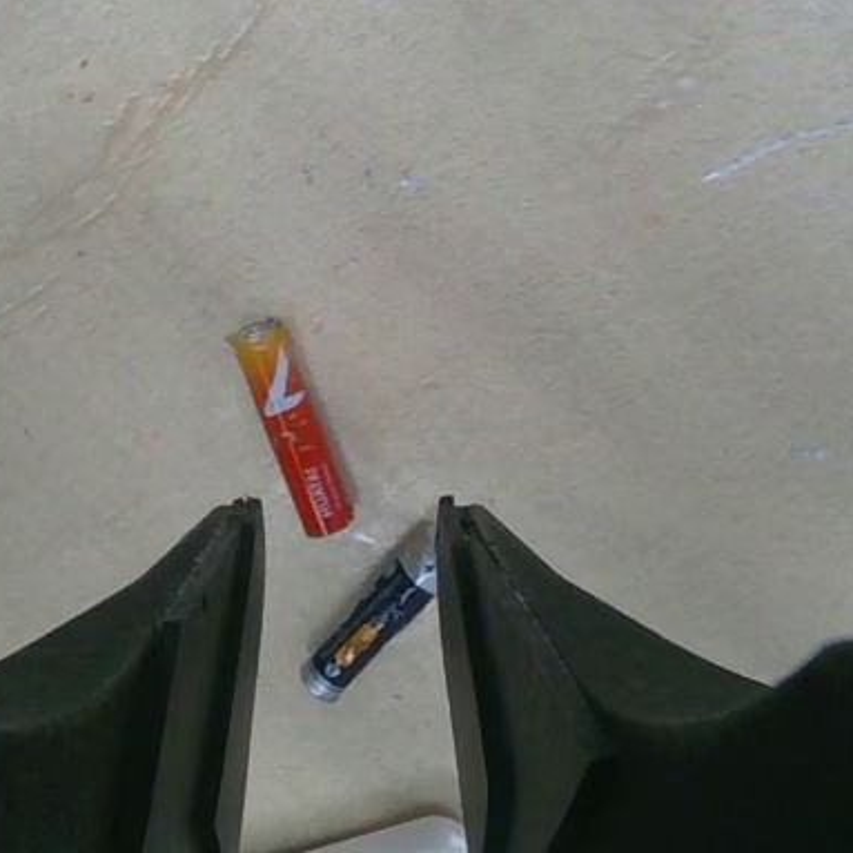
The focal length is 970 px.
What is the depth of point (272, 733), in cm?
20.8
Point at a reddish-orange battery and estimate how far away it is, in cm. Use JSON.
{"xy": [263, 346], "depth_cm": 18.4}
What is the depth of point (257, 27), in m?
0.176
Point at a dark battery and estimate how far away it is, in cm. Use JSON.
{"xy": [402, 595], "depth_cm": 18.7}
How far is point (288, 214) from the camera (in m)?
0.183
